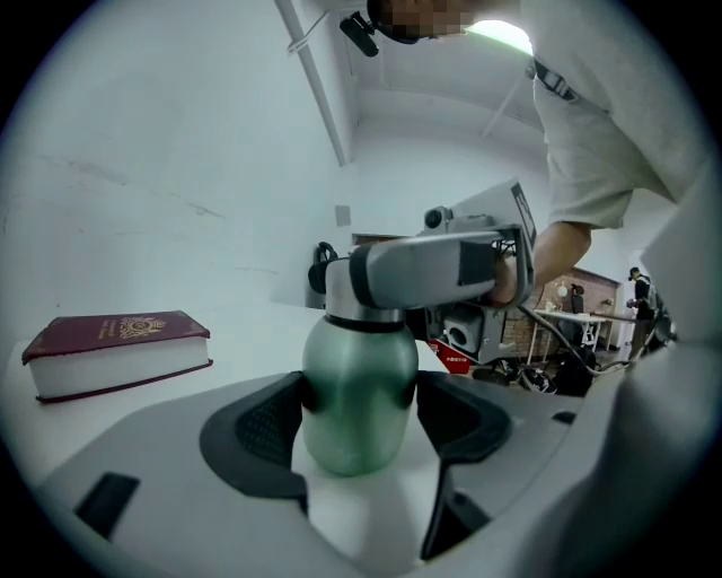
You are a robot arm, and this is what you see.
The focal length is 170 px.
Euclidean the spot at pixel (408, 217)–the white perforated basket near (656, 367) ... can't see any white perforated basket
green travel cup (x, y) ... (359, 394)
